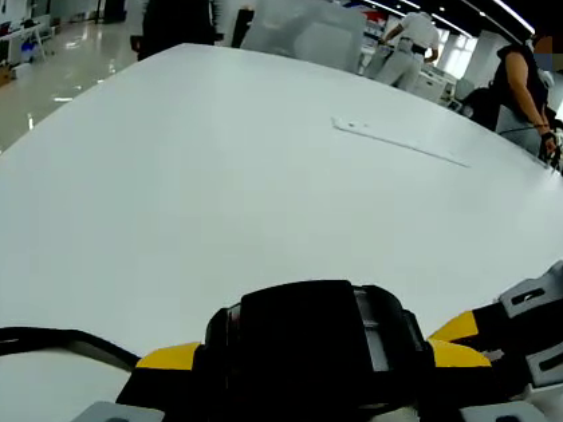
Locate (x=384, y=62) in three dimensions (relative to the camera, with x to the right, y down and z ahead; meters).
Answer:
(0.882, -1.365, 2.193)

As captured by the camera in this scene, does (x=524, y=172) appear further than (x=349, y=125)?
Yes

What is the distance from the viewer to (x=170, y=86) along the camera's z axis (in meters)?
0.467

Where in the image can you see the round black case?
[304, 359]

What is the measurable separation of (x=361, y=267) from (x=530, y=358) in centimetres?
14.9

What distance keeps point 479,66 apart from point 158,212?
660.8 centimetres

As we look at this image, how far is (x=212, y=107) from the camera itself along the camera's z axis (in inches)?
16.31

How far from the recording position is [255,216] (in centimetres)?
24.2

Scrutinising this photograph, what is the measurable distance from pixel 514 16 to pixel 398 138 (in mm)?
5605

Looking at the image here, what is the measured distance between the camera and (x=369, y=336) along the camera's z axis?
73 millimetres

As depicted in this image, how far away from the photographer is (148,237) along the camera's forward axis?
0.657ft

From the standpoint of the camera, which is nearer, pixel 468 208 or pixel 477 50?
pixel 468 208

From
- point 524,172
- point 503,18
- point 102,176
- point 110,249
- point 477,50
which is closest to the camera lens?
point 110,249

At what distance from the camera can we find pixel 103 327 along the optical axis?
137 mm

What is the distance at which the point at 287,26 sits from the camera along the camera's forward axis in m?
0.939

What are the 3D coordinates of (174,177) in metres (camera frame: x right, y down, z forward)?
(-0.105, -0.032, 0.262)

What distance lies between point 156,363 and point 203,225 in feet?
0.476

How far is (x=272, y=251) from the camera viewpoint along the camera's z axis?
0.216 meters
